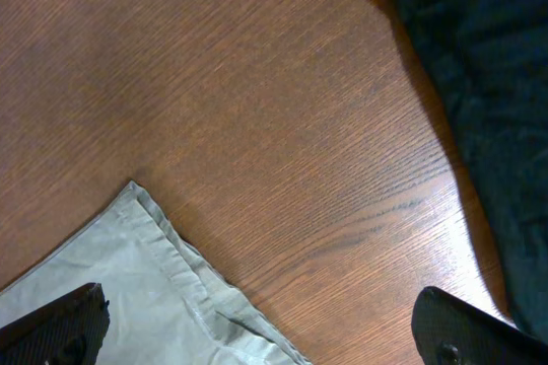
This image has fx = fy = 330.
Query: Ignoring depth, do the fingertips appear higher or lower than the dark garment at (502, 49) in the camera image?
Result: Lower.
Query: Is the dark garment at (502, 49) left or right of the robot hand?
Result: Right.
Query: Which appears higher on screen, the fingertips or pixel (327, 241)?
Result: Pixel (327, 241).
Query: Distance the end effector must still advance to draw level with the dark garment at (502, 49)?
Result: Approximately 14.5 centimetres.
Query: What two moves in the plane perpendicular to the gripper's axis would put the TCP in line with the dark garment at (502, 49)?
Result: Right: 14.8 centimetres, then up: 6.2 centimetres.
